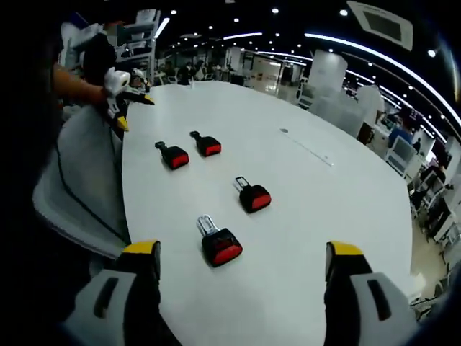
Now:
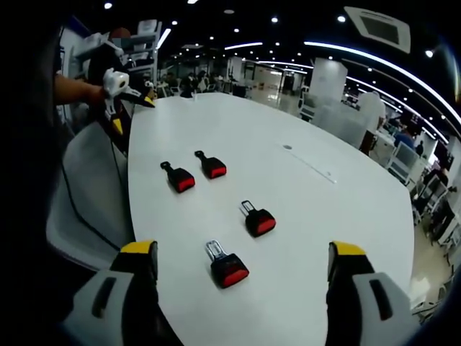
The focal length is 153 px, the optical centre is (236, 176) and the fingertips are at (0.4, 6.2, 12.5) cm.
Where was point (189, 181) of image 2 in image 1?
[183, 157]
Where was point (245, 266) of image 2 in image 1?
[238, 242]
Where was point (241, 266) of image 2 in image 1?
[234, 242]
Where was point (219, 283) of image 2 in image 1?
[210, 261]
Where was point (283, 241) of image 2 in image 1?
[280, 219]
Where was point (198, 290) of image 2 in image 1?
[189, 267]
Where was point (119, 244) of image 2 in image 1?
[108, 219]
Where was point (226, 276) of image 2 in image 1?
[218, 253]
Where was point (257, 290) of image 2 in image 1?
[251, 269]
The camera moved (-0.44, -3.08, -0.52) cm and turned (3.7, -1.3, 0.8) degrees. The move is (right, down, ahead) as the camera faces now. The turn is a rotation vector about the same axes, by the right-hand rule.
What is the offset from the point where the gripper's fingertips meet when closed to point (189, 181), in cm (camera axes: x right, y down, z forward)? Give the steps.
In image 1: (183, 157)
Lens distortion: too large to triangulate
Depth ≈ 35.5 cm
Right of the camera ≈ -11.1 cm
Down from the camera ≈ 1.3 cm
From the fingertips = (right, down, depth) - fingertips = (-11.1, 1.3, 35.5) - (0.4, 6.2, 12.5) = (-11.5, -4.9, 23.0) cm
Would closing now pinch that exact spot? no
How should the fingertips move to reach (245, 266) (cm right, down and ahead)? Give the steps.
In image 1: (238, 242)
Lens distortion: too large to triangulate
Depth ≈ 21.1 cm
Right of the camera ≈ 1.4 cm
Down from the camera ≈ 14.3 cm
From the fingertips = (right, down, depth) - fingertips = (1.4, 14.3, 21.1) - (0.4, 6.2, 12.5) = (1.0, 8.1, 8.6) cm
Would closing now pinch that exact spot? no
